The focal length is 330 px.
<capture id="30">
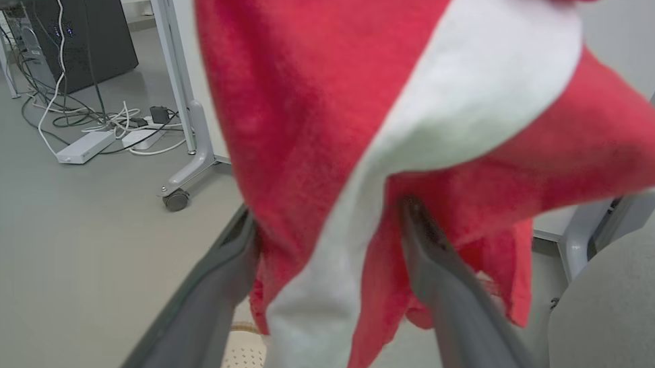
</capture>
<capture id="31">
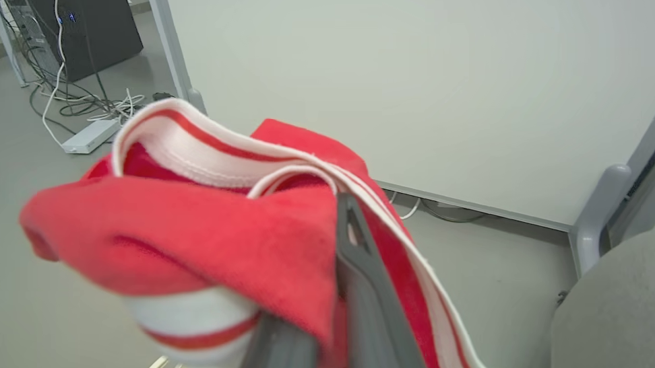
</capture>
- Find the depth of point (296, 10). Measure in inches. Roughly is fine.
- 25 inches
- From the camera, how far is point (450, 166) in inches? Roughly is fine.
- 27 inches
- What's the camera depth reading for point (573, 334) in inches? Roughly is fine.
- 15 inches
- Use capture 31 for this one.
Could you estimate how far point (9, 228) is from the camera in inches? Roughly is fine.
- 33 inches
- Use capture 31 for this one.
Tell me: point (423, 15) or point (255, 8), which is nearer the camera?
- point (423, 15)
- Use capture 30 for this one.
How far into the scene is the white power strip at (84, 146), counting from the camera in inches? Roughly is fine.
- 45 inches
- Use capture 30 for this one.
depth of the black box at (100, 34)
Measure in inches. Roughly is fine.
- 67 inches
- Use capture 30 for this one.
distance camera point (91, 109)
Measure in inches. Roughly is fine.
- 57 inches
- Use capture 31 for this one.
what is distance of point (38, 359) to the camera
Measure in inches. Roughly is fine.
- 22 inches
